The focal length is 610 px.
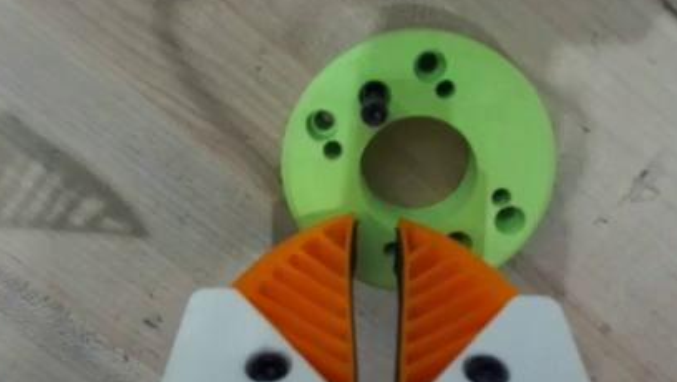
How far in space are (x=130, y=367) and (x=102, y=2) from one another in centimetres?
14.4

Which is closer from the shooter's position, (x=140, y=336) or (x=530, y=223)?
(x=530, y=223)

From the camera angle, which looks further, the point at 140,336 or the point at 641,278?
the point at 140,336

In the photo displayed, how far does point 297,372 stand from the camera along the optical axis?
0.134 metres

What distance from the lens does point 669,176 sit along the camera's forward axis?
8.26 inches

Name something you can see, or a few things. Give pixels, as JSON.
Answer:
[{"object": "lime green ring", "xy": [418, 145]}]

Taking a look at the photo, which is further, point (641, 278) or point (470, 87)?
point (641, 278)

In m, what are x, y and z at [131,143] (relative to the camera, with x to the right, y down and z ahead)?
(-0.074, -0.017, 0.220)

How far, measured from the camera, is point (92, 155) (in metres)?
0.222

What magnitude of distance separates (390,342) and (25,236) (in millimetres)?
145

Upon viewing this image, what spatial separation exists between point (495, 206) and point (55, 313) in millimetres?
177

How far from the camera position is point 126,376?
254 millimetres

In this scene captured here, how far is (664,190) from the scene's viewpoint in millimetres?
211

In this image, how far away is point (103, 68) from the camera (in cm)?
21.1

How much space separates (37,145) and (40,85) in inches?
0.87

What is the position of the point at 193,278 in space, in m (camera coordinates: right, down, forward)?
(-0.056, 0.034, 0.236)

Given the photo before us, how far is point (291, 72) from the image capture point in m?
0.207

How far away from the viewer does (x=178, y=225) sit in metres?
0.229
